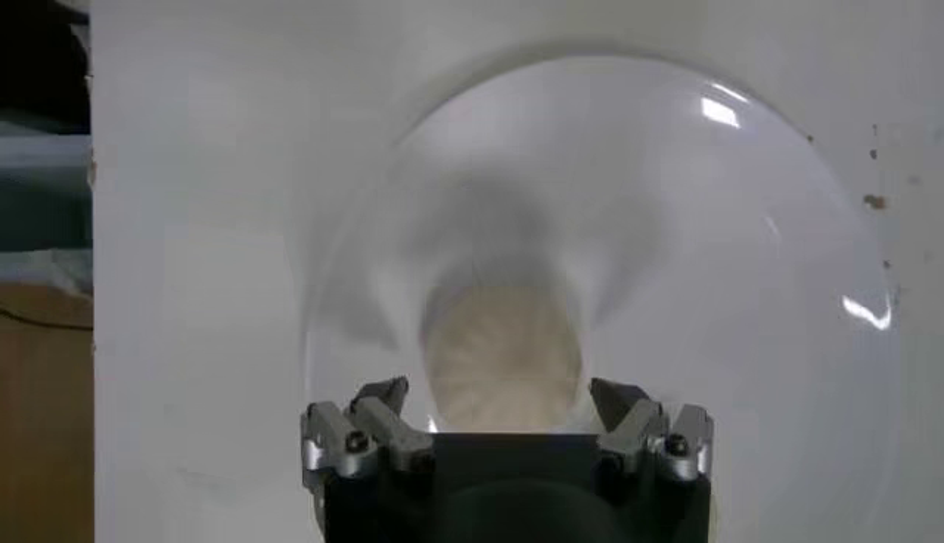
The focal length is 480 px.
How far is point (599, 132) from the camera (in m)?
0.26
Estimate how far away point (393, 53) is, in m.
0.27
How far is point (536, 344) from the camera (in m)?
0.25
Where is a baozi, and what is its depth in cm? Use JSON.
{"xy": [499, 353], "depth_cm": 24.6}
